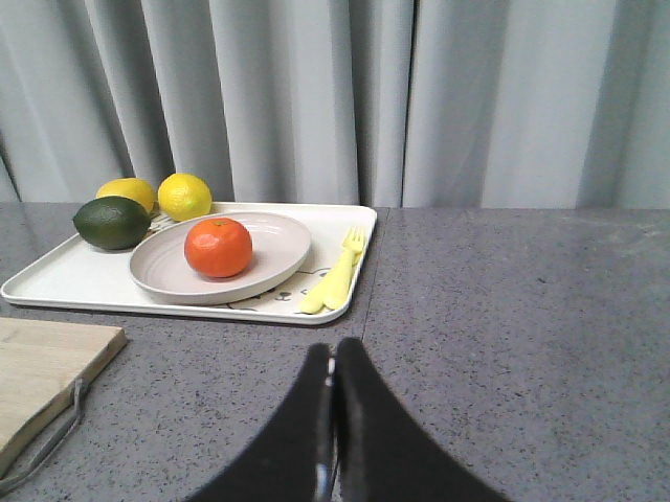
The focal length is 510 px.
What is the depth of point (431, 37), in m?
0.61
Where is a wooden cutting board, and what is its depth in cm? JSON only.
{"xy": [45, 355], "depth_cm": 43.5}
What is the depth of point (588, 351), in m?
0.42
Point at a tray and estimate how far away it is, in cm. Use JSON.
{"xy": [77, 276], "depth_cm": 58.7}
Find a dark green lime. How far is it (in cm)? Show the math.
Location: (112, 222)
Opposite edges: (111, 196), (111, 249)
Size in pixels = 249 - 196 = 53 px
Actual size ~ 6.4 cm
Distance = focal length * actual size / size in pixels = 510 * 6.4 / 53 = 61.6 cm
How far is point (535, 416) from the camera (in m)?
0.36
